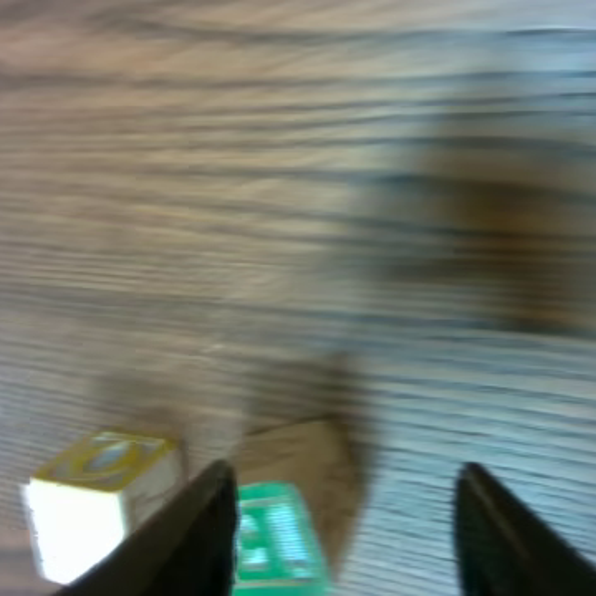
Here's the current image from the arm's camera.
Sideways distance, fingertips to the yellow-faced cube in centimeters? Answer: left 6.1
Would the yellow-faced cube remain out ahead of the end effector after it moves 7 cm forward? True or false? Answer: False
